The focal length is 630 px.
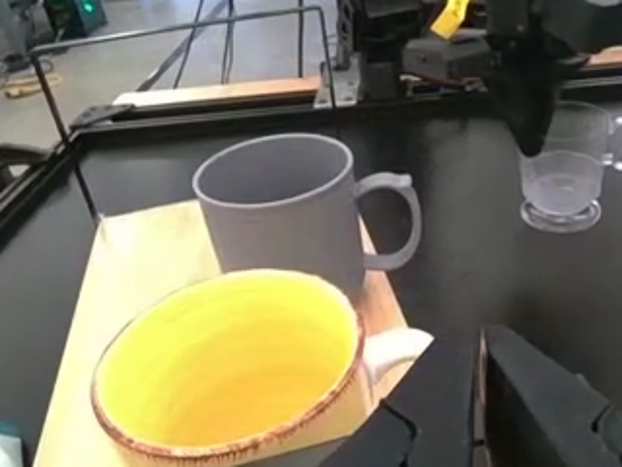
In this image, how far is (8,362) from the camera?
0.478 metres

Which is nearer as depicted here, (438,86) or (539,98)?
(539,98)

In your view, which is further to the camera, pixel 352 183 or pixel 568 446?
pixel 352 183

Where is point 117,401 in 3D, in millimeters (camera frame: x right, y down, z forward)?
(-59, 53, 208)

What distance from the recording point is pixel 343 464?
0.061 m

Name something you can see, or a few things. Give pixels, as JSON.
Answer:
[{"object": "clear glass cup", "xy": [564, 185]}]

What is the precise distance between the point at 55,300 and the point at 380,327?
294mm

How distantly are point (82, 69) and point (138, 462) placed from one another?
4353 millimetres

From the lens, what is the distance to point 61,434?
0.339 m

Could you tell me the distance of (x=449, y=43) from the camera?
39.0cm

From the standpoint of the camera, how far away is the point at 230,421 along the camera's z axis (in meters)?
0.252

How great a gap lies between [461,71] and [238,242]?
17.6 centimetres

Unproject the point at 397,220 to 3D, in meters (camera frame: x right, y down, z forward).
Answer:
(0.076, -0.011, 0.541)

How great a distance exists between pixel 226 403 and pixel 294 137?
0.177 m

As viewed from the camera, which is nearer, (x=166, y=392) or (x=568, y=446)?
(x=568, y=446)

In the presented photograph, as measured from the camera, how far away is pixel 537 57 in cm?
41.2

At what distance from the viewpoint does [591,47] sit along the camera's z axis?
368 millimetres

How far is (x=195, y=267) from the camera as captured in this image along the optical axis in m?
0.453
